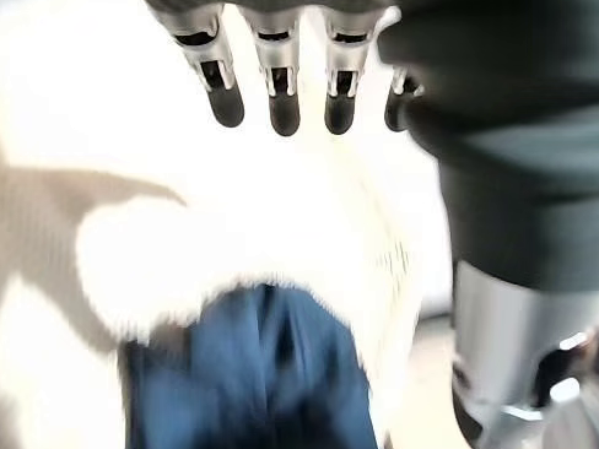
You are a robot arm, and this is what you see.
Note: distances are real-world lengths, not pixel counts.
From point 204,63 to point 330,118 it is 7.2 cm.
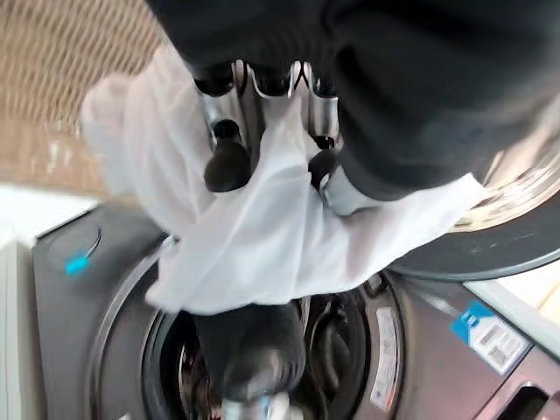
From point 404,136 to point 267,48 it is 4.2 cm.
